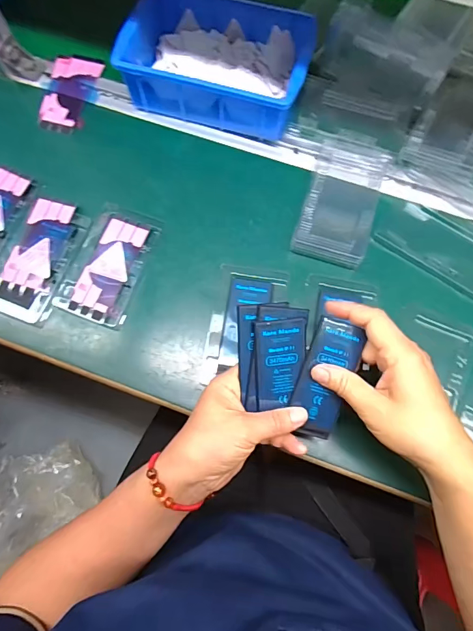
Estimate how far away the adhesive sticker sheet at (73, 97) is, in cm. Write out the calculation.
Edges: (82, 57), (59, 131)
Physical span ~ 9.5 cm
Span in the image = sqrt((82 - 59)**2 + (131 - 57)**2) = 77 px
Focal length ~ 400 px
Depth = focal length * physical span / span in the image = 400 * 9.5 / 77 = 49.4 cm
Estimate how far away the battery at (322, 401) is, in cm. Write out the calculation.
Edges: (349, 321), (303, 434)
Physical span ~ 10.3 cm
Span in the image = sqrt((349 - 303)**2 + (434 - 321)**2) = 122 px
Depth = focal length * physical span / span in the image = 400 * 10.3 / 122 = 33.8 cm
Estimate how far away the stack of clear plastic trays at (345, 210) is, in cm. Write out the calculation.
Edges: (374, 151), (339, 266)
Physical span ~ 12.8 cm
Span in the image = sqrt((374 - 339)**2 + (266 - 151)**2) = 120 px
Depth = focal length * physical span / span in the image = 400 * 12.8 / 120 = 42.7 cm
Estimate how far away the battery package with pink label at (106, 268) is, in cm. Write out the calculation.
Edges: (132, 212), (88, 321)
Physical span ~ 12.4 cm
Span in the image = sqrt((132 - 88)**2 + (321 - 212)**2) = 118 px
Depth = focal length * physical span / span in the image = 400 * 12.4 / 118 = 42.0 cm
